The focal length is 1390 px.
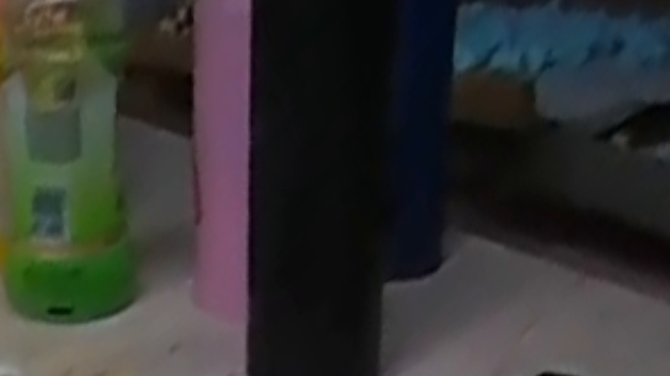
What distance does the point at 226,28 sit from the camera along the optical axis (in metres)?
0.693

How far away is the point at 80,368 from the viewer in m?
0.684

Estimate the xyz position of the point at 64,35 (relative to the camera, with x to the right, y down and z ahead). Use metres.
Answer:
(-0.132, -0.075, 0.679)

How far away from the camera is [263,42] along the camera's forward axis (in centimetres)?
62.7

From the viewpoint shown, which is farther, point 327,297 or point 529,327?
point 529,327

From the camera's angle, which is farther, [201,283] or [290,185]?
[201,283]

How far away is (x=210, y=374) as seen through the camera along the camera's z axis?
0.678 m

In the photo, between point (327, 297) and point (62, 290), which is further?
point (62, 290)

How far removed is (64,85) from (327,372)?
191 mm

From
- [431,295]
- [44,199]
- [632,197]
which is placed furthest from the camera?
[632,197]

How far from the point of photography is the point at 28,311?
0.734m

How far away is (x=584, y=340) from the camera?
714mm

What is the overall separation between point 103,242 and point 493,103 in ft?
1.254

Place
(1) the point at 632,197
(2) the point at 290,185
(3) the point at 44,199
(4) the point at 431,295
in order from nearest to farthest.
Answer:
(2) the point at 290,185 → (3) the point at 44,199 → (4) the point at 431,295 → (1) the point at 632,197

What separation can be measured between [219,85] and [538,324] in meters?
0.214

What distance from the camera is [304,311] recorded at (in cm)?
65.6

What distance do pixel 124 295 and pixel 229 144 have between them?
10.5 centimetres

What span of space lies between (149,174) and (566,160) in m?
0.300

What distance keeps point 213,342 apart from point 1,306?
0.439 feet

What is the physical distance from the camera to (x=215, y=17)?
0.700 metres

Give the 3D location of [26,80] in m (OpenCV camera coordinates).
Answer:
(-0.154, -0.053, 0.687)

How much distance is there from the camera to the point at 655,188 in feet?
3.096

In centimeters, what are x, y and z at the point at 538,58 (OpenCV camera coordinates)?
(17.5, -11.1, 121.2)
